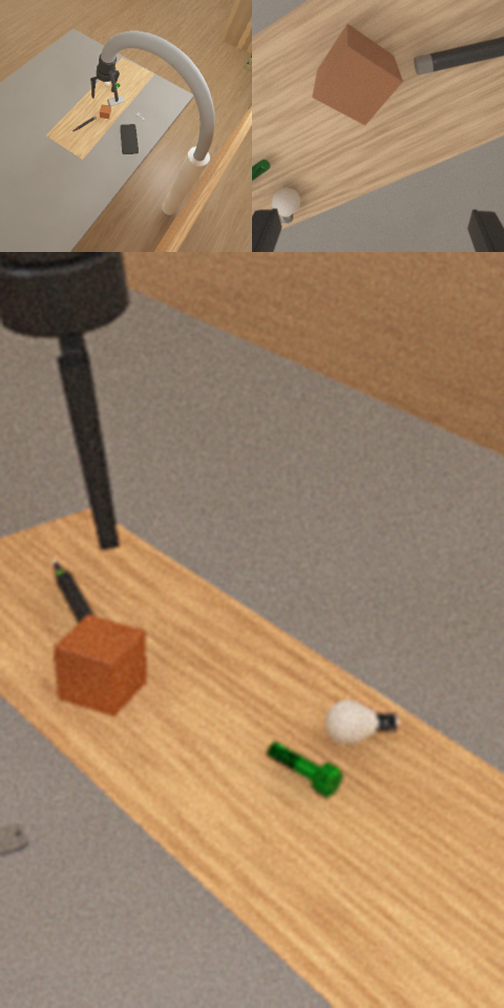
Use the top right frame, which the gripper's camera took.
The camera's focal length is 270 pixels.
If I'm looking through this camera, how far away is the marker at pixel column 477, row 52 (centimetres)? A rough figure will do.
21 centimetres
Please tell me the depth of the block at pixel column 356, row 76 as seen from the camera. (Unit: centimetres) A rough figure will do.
18 centimetres
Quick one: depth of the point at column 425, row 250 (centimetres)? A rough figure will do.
41 centimetres
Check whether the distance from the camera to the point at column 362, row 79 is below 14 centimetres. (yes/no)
no
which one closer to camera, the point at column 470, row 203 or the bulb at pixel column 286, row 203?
the bulb at pixel column 286, row 203
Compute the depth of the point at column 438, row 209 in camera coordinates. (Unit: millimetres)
350 millimetres
